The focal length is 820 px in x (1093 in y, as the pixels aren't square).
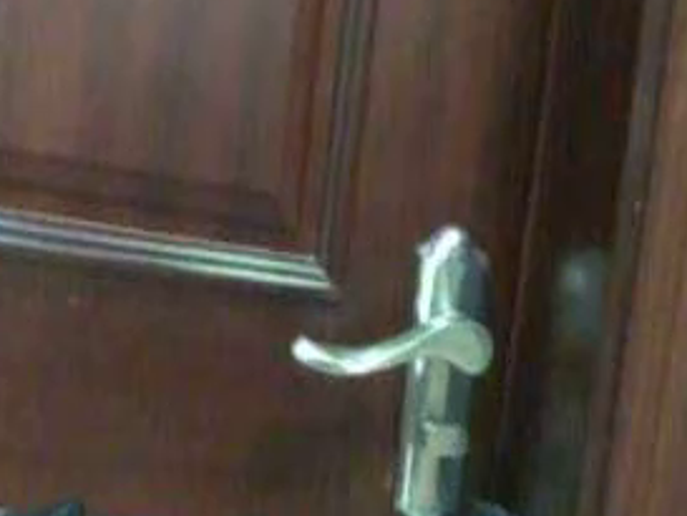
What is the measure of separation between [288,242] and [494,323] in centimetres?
13.8

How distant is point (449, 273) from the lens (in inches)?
20.62

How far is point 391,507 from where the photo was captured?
54.0 cm

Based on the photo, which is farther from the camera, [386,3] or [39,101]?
[386,3]

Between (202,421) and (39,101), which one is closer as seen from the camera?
(39,101)

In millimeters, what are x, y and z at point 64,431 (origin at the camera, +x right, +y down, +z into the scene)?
(-173, 81, 488)

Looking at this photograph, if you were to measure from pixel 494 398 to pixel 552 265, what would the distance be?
0.077 m

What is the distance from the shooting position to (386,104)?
20.24 inches

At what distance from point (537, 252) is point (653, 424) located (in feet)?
0.363

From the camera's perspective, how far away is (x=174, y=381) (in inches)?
19.71

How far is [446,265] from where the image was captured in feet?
1.719

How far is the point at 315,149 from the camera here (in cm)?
50.7

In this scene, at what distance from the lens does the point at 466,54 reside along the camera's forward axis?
0.522m

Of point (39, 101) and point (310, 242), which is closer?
point (39, 101)

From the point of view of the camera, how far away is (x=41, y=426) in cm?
48.5

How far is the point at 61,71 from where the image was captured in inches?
18.48

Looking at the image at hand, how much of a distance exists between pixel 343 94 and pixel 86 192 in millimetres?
164

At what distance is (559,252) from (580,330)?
1.60 inches

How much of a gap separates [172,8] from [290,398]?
0.642 ft

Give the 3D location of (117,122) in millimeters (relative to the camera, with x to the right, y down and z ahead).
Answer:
(-137, -62, 479)

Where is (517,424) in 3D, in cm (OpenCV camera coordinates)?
(10.6, 7.7, 52.2)
